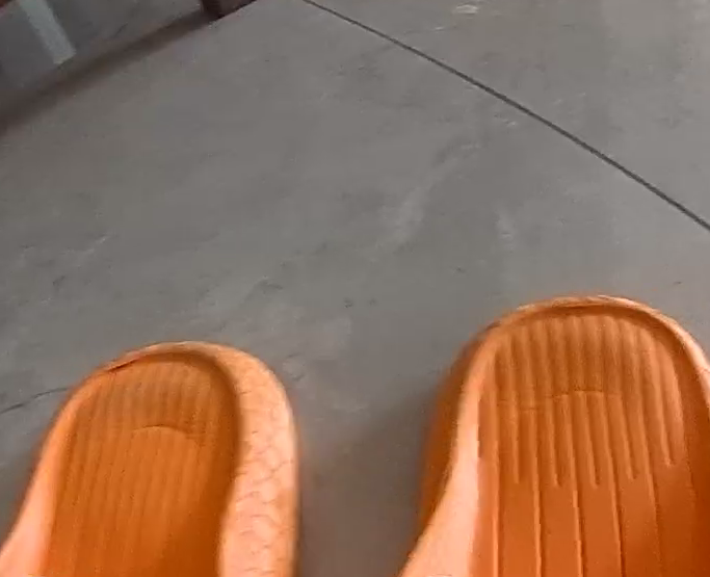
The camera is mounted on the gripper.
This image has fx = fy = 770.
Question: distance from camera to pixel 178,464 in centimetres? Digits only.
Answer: 22.9

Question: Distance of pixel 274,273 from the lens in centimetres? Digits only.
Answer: 30.8

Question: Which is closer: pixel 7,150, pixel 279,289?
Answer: pixel 279,289

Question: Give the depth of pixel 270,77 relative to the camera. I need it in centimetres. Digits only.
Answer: 41.4

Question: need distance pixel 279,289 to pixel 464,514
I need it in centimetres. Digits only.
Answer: 13.5

